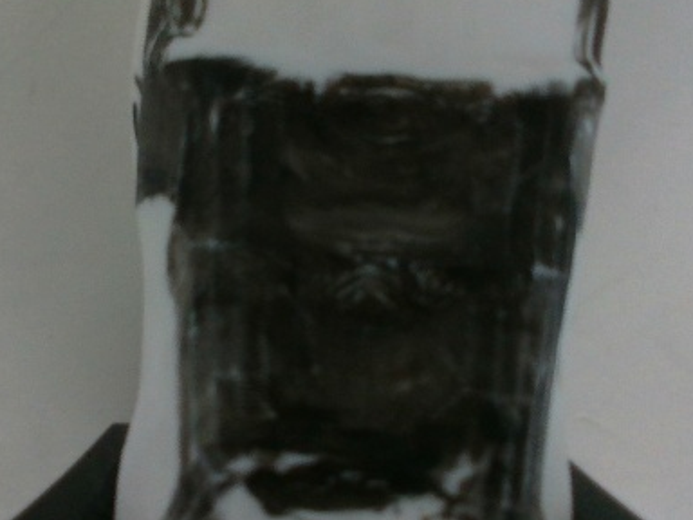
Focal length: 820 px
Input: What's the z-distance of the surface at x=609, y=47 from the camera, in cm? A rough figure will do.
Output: 14 centimetres
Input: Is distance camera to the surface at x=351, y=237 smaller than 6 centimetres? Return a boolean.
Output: false
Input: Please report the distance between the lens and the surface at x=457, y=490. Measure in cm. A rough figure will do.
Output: 8 centimetres
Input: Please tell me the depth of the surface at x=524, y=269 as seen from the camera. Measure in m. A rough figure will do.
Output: 0.08 metres
